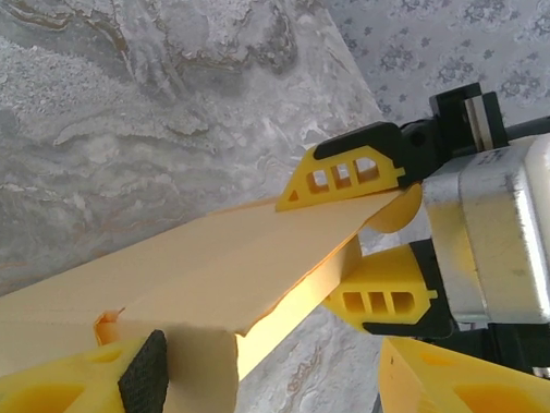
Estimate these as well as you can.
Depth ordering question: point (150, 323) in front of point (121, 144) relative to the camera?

yes

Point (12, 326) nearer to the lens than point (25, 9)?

yes

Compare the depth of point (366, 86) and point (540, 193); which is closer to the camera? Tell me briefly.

Point (540, 193) is in front.

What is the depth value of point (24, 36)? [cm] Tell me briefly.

22.6 cm, roughly.

